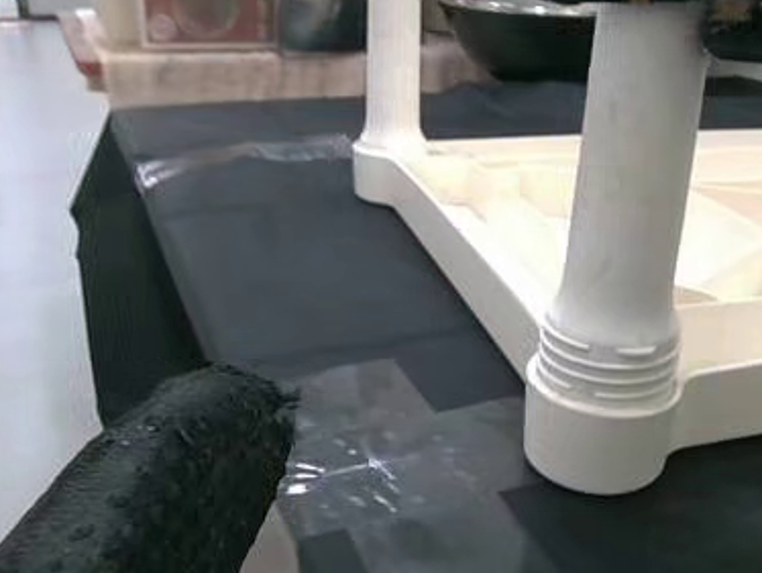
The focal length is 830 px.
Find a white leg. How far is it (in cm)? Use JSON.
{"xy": [602, 374], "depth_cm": 28.3}
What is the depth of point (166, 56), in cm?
117.0
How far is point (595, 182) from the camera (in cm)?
26.5
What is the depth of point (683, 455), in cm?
32.5
